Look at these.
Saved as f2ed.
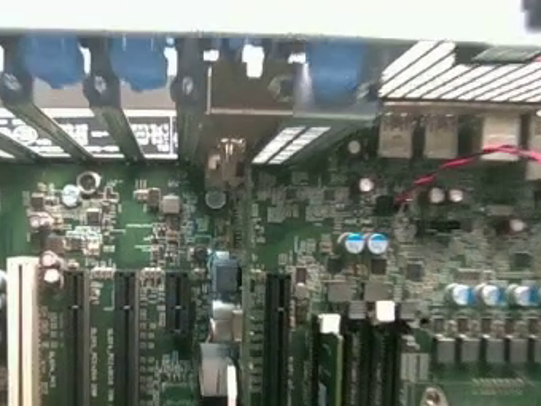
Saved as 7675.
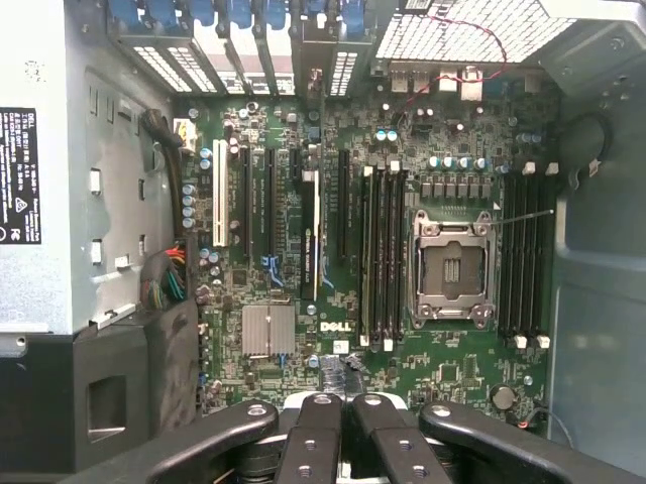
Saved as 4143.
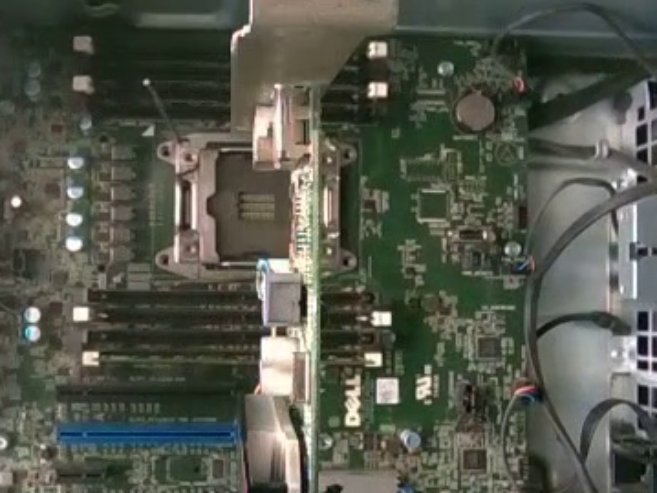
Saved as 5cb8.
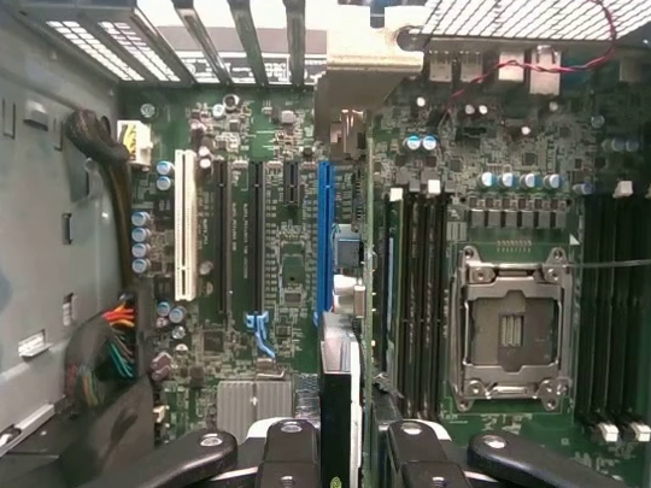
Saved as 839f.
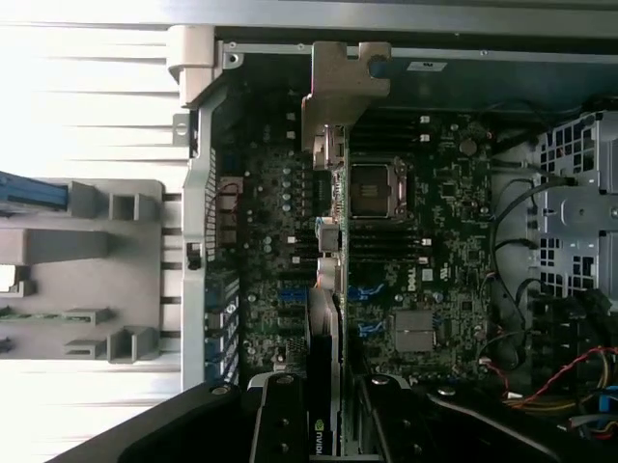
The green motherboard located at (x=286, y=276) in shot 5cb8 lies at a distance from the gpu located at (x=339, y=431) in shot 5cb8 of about 6.6 inches.
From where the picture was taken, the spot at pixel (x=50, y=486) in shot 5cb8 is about 6.6 inches away.
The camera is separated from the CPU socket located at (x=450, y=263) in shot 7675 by 13.5 inches.
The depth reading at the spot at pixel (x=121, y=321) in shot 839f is 17.0 inches.
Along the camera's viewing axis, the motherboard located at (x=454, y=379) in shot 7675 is 13.8 inches out.
